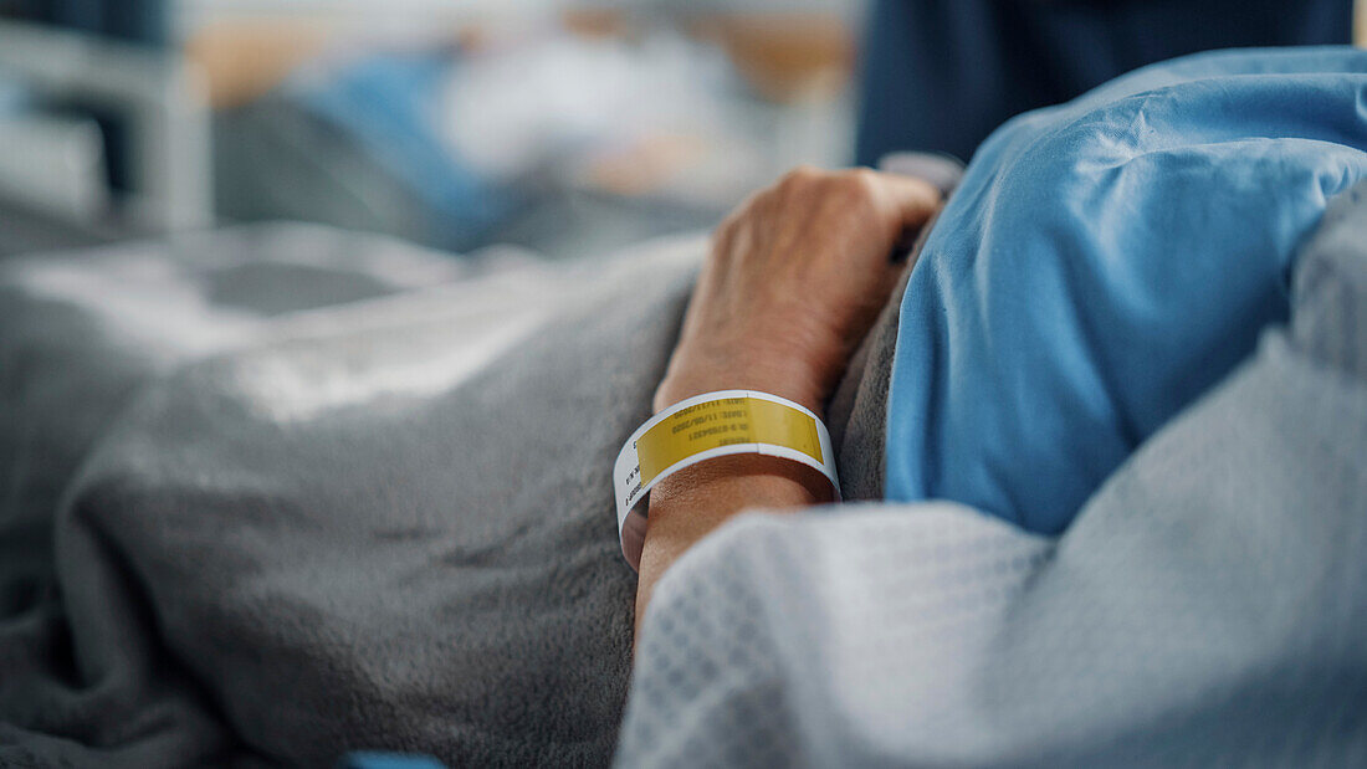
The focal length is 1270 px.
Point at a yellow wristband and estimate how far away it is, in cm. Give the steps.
Pixel: (708, 441)
Edges: (613, 482), (815, 414)
Size in pixels = √((815 − 613)² + (482 − 414)²) = 213 px
Real size ≈ 7.5 cm
Depth = focal length × real size ÷ size in pixels = 1270 × 7.5 ÷ 213 = 44.7 cm
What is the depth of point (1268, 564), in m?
0.33
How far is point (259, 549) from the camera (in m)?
0.55
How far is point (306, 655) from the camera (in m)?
0.50
